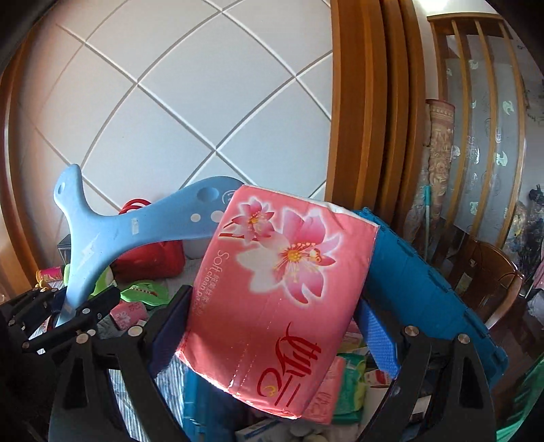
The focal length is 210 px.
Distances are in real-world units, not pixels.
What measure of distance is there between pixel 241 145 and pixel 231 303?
71.9 cm

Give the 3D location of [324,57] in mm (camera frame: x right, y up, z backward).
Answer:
(216, 709, -618)

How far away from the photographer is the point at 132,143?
1.937ft

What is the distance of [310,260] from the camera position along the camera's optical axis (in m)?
0.099

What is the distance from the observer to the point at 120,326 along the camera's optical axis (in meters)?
0.460

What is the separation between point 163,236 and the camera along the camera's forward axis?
0.130m

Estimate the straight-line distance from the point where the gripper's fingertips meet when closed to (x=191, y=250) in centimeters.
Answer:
78.4

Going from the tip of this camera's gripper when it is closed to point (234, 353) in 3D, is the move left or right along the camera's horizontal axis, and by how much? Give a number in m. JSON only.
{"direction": "left", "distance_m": 0.018}

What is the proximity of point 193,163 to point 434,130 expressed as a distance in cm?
119.2

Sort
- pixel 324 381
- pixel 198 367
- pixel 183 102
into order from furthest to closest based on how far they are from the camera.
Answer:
pixel 183 102 > pixel 324 381 > pixel 198 367

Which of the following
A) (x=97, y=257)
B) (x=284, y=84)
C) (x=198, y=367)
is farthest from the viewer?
(x=284, y=84)

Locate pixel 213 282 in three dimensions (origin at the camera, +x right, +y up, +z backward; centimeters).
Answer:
(-2.9, -2.6, -10.0)

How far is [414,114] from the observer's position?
0.668m

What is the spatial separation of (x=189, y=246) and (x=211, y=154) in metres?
0.382

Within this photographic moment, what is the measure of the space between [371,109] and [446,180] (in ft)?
2.191

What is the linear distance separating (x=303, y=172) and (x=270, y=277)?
788 millimetres

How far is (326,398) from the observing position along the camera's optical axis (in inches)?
7.89

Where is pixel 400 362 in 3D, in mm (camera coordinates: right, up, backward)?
(49, -50, -56)

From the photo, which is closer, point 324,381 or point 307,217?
point 307,217

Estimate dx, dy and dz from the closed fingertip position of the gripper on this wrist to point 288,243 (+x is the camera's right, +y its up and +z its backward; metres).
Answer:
(0.007, 0.030, 0.026)

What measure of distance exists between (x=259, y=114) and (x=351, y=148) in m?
0.368

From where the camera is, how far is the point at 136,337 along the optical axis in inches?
2.50

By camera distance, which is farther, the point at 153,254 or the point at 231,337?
the point at 153,254

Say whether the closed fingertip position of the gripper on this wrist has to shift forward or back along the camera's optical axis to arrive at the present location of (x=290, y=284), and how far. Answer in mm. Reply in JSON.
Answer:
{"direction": "back", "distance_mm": 34}

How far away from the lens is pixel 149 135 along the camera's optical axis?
1.969ft

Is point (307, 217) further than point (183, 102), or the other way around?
point (183, 102)

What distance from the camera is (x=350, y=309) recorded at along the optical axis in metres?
0.092
